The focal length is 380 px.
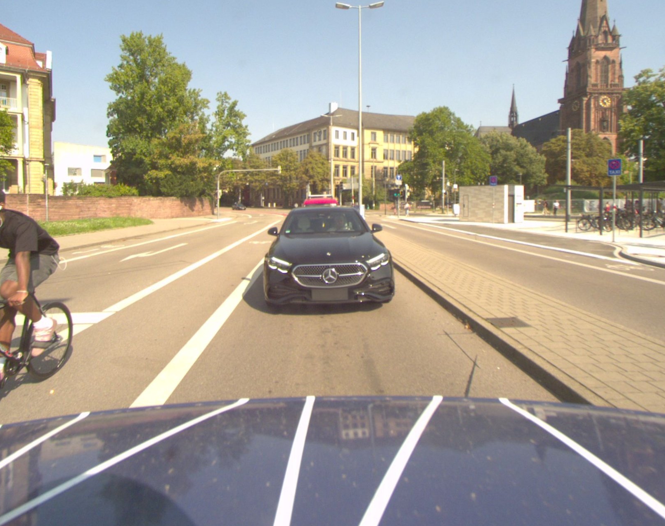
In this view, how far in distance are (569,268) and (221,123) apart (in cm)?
4366

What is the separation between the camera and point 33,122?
117 ft

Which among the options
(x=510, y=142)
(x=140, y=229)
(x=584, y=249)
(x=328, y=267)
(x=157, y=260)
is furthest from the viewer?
(x=510, y=142)

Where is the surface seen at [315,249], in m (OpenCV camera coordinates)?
(-0.29, -0.21, 5.74)

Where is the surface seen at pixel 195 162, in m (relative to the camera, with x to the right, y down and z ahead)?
(-14.95, -10.79, 38.68)

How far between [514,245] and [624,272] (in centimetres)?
565

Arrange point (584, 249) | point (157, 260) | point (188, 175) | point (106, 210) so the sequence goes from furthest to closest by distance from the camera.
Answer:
point (188, 175) → point (106, 210) → point (584, 249) → point (157, 260)

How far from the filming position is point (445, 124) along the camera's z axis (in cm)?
7164

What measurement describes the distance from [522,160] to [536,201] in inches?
479

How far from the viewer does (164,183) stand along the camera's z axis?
38.8 metres

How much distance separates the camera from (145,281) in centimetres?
845

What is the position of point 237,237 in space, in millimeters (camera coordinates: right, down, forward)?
(-4852, -1257, 18519)

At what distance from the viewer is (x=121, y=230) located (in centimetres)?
2193

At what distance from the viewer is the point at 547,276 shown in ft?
28.2

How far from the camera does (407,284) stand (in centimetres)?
748

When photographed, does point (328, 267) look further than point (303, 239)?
No

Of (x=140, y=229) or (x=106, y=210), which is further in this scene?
(x=106, y=210)

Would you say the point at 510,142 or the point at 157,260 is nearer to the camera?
the point at 157,260

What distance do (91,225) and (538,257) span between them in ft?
75.8

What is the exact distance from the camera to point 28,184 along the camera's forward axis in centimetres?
3659

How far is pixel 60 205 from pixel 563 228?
121ft

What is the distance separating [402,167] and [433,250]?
66.7 meters

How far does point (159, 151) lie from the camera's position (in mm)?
39394
